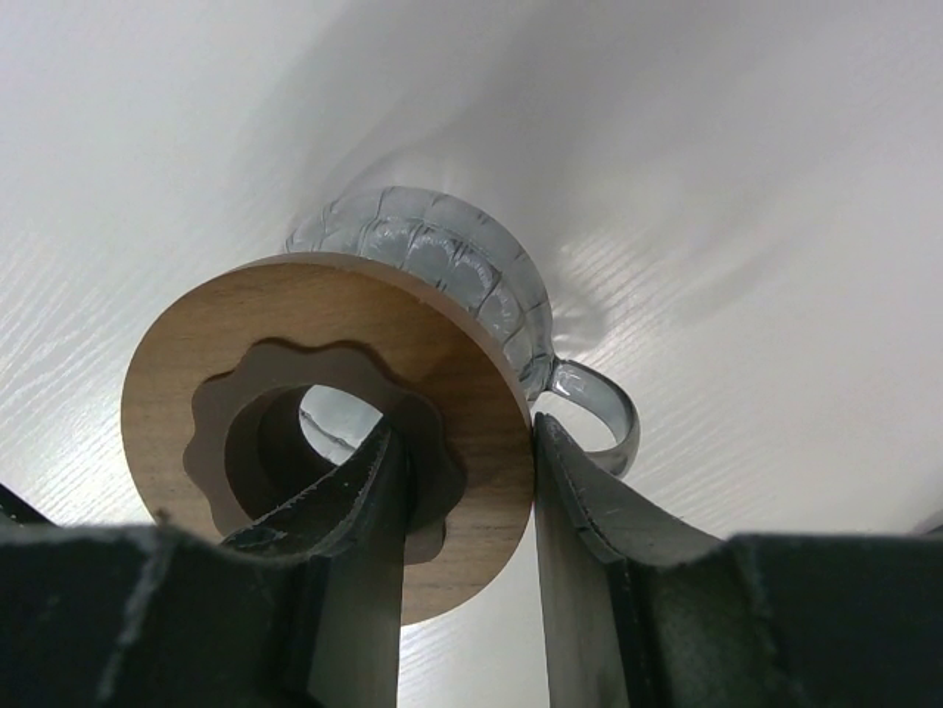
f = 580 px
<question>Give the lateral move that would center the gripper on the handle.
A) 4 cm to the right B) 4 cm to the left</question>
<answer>A) 4 cm to the right</answer>
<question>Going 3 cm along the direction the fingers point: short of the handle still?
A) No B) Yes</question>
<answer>B) Yes</answer>
